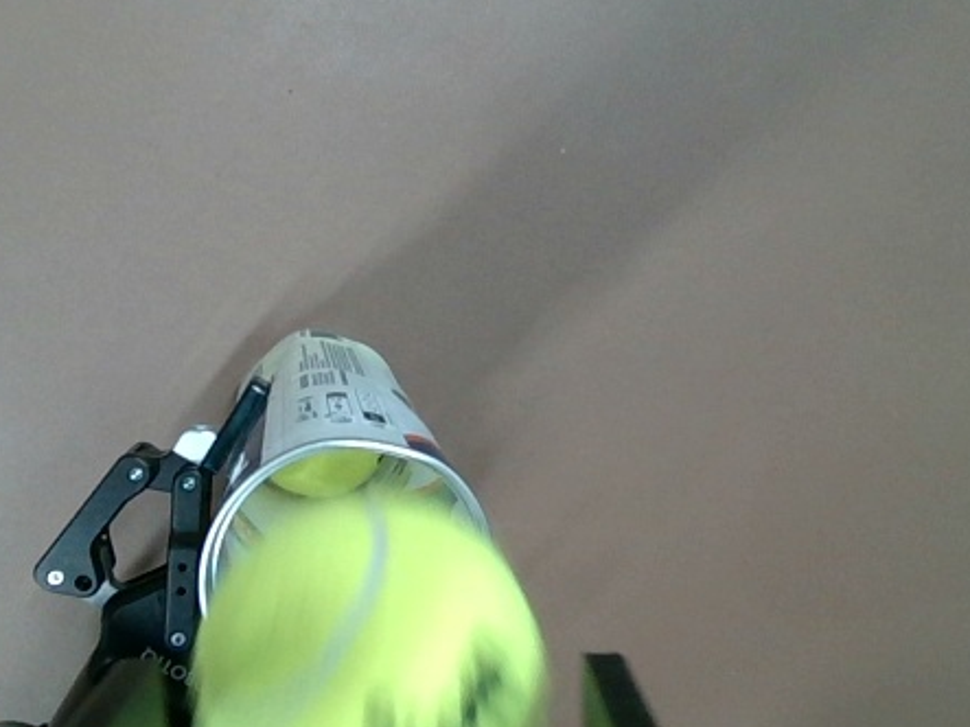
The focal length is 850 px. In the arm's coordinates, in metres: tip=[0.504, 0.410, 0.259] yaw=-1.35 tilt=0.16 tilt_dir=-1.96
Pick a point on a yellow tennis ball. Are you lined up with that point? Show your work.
Yellow tennis ball: at (373, 690)
Going straight down, the gripper lands at: (374, 681)
Gap right in the picture: about -0.001 m
Gap up in the picture: about 0.003 m
Picture right, in the arm's axes = (cos(yaw), sin(yaw)) = (cos(-1.35), sin(-1.35)) = (0.219, -0.976)
Picture up, in the arm's axes = (-sin(yaw), cos(yaw)) = (0.976, 0.219)
Move = gap right * picture right + gap up * picture up = -0.001 * (0.219, -0.976) + 0.003 * (0.976, 0.219) = (0.003, 0.002) m
New position = tip + move = (0.504, 0.410) + (0.003, 0.002) = (0.507, 0.412) m
Length of the move = sqrt(0.003^2 + 0.002^2) = 0.004 m
Lined up (within 0.02 m)? 0.004 < 0.02, so yes
